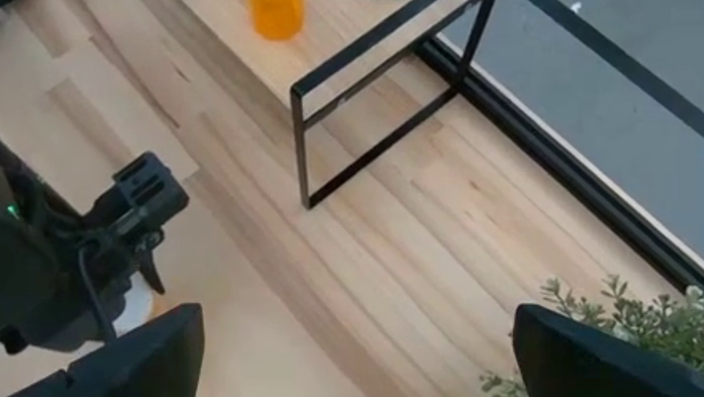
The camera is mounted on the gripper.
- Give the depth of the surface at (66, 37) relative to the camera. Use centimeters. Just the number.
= 55.1
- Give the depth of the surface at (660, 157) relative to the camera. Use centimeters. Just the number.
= 153.6
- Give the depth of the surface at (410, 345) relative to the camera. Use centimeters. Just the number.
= 44.2
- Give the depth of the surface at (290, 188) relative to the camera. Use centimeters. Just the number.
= 49.5
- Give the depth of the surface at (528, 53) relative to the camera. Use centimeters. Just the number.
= 165.5
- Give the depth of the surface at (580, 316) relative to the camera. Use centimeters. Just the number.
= 33.6
